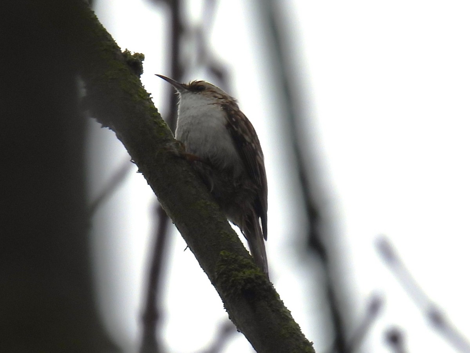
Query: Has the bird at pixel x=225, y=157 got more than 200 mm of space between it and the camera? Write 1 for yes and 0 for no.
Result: 1
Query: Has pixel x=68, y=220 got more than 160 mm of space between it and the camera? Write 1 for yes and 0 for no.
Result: 1
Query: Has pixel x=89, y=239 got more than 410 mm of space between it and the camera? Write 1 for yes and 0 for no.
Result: 0
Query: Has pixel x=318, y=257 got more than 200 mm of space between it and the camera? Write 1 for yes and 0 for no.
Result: 1
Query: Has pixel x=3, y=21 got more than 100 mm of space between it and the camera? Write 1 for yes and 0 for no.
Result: 1
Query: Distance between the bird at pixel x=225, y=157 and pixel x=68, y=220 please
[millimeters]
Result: Around 226 mm, point to point.
